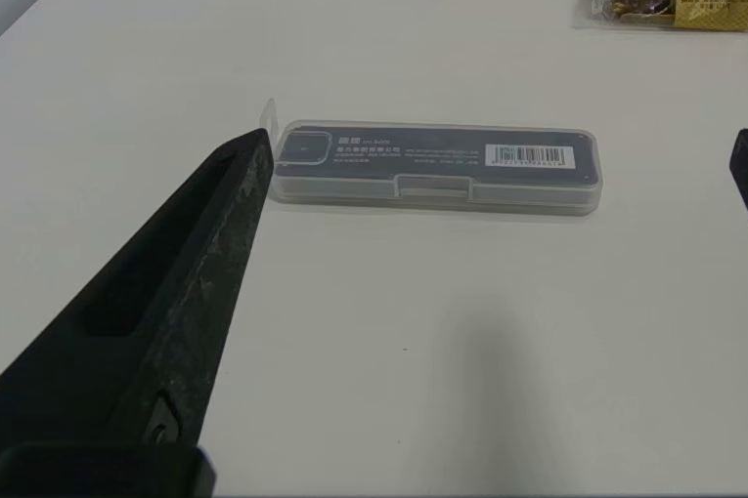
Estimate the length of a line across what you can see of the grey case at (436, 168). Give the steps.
True size ≈ 4.1 cm
Opposite edges: (435, 207), (439, 125)
Apparent size = √((439 − 435)² + (207 − 125)²) = 82 px
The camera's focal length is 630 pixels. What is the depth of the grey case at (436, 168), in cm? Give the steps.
Distance = focal length × true size ÷ apparent size = 630 × 4.1 ÷ 82 = 31.5 cm
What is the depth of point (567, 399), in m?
0.228
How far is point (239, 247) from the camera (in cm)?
10.5
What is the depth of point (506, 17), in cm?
40.8
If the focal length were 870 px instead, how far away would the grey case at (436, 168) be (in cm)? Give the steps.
Distance = focal length × true size ÷ apparent size = 870 × 4.1 ÷ 82 = 43.5 cm
